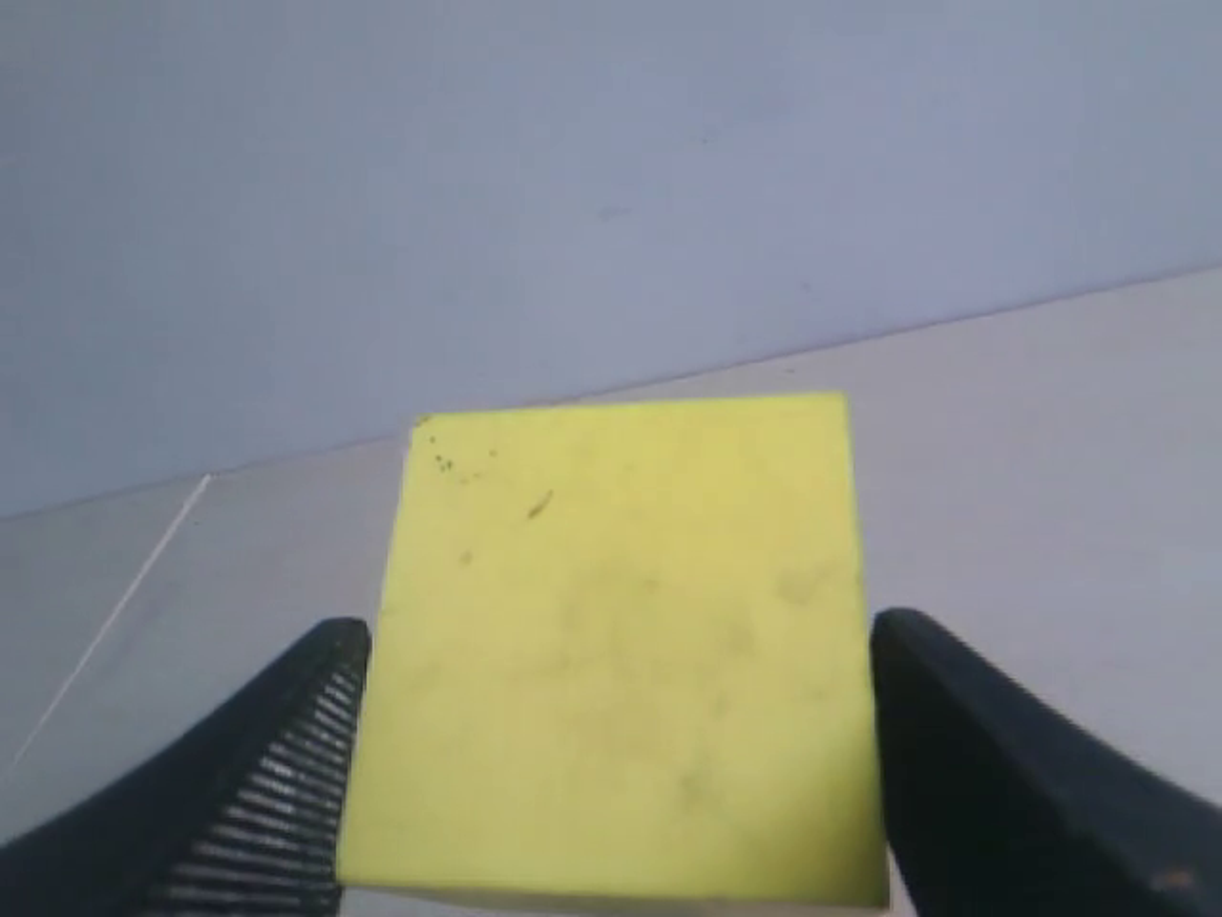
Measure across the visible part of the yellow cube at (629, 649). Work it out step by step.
Real span: about 5.8 cm
Edges: (375, 649), (867, 649)
Apparent span = 867 - 375 = 492 px
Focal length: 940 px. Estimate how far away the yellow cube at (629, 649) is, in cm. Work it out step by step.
Depth = focal length * real span / apparent span = 940 * 5.8 / 492 = 11.1 cm
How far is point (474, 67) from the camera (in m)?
0.448
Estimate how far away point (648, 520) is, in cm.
11.8
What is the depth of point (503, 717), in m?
0.108
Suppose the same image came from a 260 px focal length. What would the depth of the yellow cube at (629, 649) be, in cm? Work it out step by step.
Depth = focal length * real span / apparent span = 260 * 5.8 / 492 = 3.1 cm
